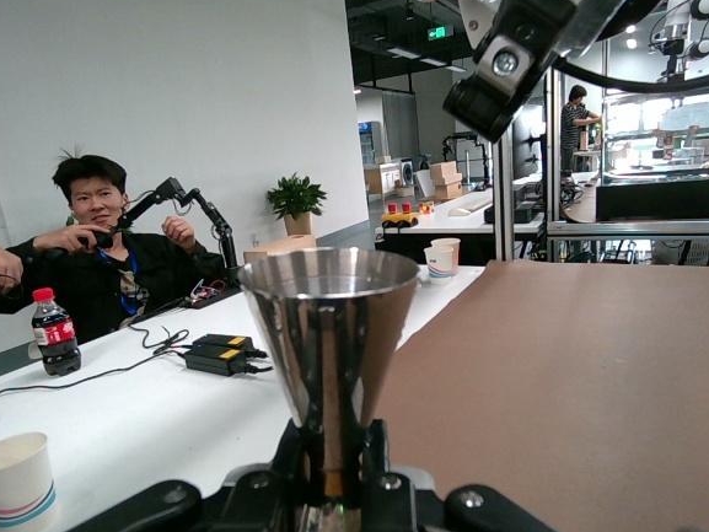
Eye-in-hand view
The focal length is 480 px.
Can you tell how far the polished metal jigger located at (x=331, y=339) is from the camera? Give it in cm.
10.6 cm

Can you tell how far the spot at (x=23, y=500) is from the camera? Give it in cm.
46.3 cm

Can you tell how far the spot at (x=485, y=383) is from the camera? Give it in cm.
64.5 cm

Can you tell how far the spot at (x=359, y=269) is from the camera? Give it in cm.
13.9 cm

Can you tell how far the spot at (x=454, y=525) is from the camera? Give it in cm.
10.5 cm

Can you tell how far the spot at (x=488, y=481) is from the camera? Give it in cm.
45.6 cm

